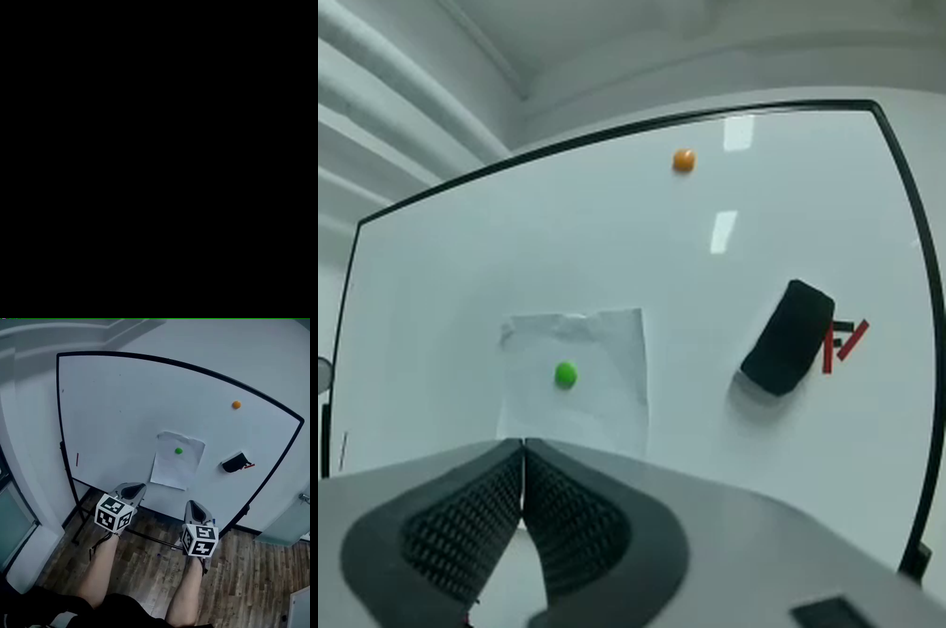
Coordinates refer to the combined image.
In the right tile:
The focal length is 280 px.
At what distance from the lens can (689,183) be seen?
38.1 cm

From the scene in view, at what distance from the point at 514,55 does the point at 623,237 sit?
2.085 meters

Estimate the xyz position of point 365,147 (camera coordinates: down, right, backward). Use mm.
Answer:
(-599, -869, -589)

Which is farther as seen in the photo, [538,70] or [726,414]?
[538,70]

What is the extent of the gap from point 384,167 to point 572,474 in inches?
49.03

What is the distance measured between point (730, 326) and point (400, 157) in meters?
1.189

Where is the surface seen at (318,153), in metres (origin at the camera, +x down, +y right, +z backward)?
(-0.577, -1.020, -0.483)

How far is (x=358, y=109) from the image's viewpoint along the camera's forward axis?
424mm

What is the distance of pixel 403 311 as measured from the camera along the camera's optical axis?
451mm

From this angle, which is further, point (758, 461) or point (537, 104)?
point (537, 104)

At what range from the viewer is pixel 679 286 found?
363mm

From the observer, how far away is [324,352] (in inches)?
22.68

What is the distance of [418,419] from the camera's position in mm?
402

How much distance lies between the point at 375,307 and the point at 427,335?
0.748 feet

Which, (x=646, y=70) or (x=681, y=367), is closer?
(x=681, y=367)

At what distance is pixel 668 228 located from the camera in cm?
37.7

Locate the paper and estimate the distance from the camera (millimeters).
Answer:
[576, 375], 367 millimeters

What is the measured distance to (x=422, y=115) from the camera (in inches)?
24.25
